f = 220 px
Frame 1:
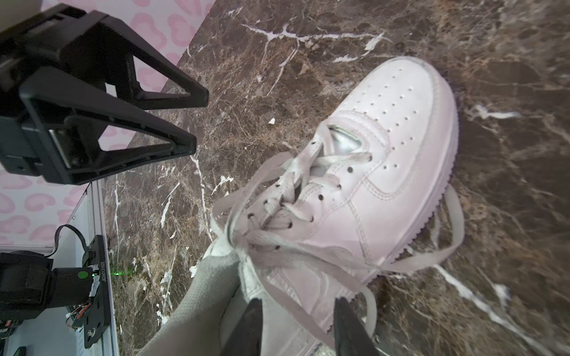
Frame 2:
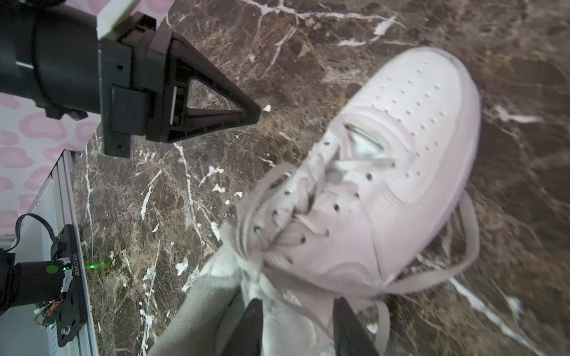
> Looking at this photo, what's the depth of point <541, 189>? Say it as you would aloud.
Thirteen centimetres
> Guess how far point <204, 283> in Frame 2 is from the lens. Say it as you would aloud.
Thirteen centimetres
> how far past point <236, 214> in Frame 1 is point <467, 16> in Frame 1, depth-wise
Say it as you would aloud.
Six centimetres
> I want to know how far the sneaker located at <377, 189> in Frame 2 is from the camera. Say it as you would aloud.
Thirteen centimetres
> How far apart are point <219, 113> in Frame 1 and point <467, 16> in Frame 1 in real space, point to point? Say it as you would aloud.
Thirty-three centimetres
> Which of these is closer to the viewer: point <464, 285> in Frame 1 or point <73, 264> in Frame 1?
Point <464, 285> in Frame 1
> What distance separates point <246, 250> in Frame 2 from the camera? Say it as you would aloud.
Eleven centimetres
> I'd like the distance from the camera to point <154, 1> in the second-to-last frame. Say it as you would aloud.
Fifty-two centimetres
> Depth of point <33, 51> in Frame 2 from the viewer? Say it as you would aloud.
Thirteen centimetres
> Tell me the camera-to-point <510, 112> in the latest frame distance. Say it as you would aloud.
Fifteen centimetres
